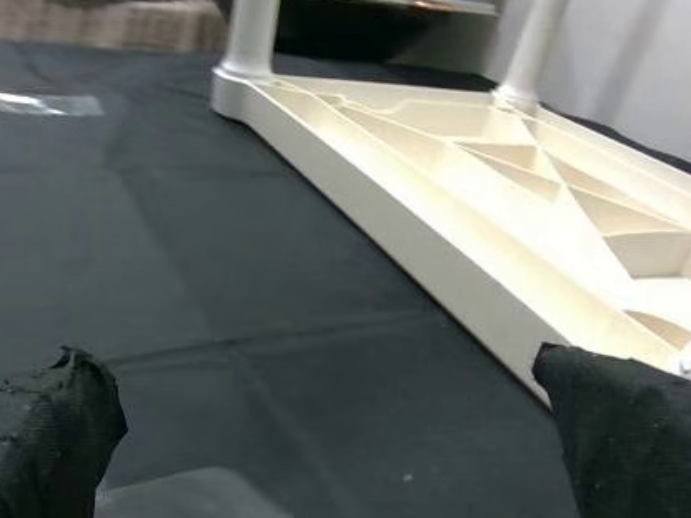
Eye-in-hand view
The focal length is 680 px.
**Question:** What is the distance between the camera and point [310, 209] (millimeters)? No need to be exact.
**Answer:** 450

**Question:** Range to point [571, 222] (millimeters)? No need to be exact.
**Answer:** 439

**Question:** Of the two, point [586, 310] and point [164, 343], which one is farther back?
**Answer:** point [586, 310]

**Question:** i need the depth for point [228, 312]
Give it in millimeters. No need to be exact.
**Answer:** 313

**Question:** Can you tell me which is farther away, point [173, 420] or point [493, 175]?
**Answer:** point [493, 175]

